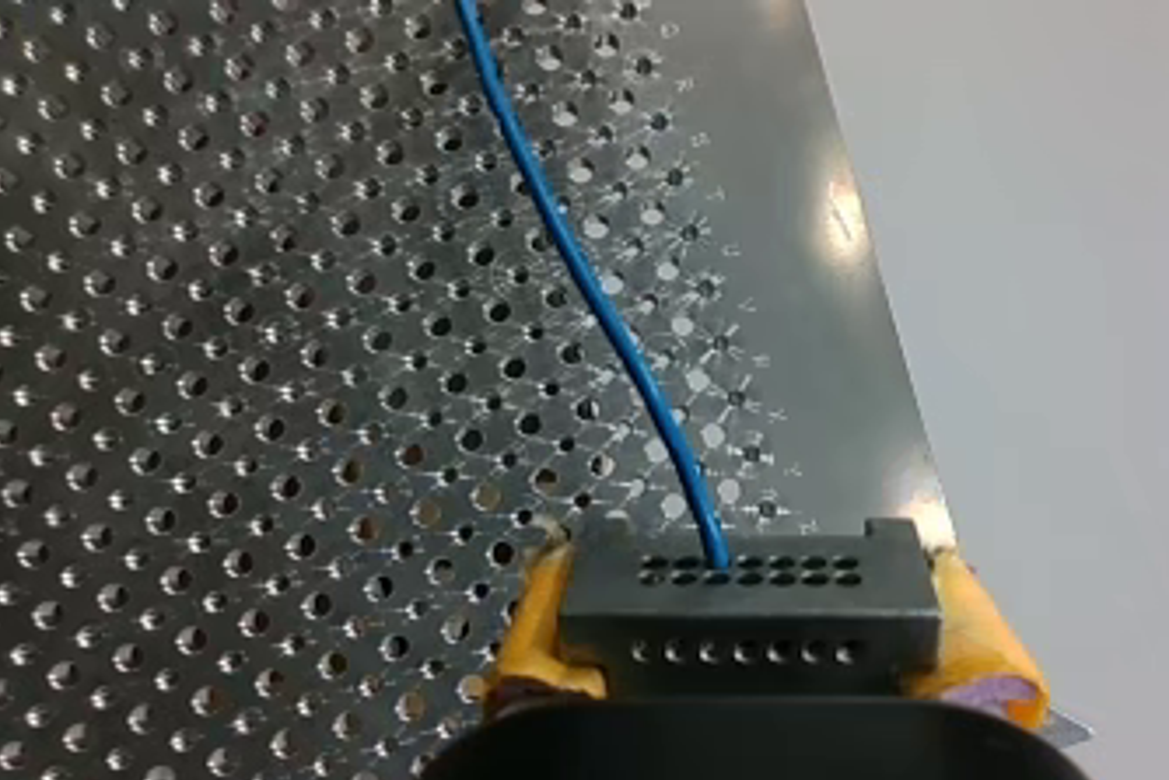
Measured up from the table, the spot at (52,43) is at 0.0 centimeters.
